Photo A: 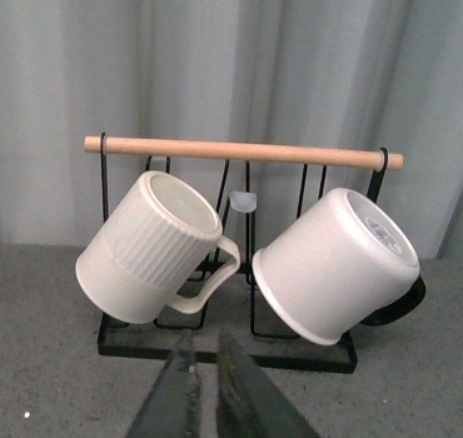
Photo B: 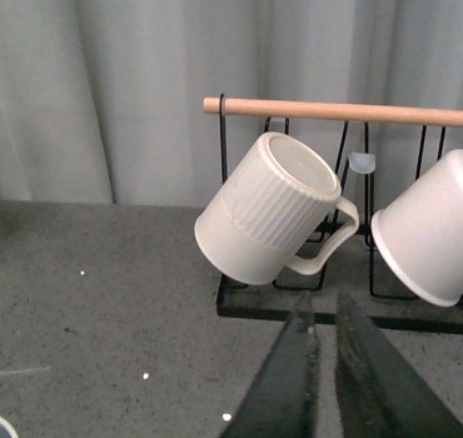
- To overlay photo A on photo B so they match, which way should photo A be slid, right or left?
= right
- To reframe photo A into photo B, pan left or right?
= left
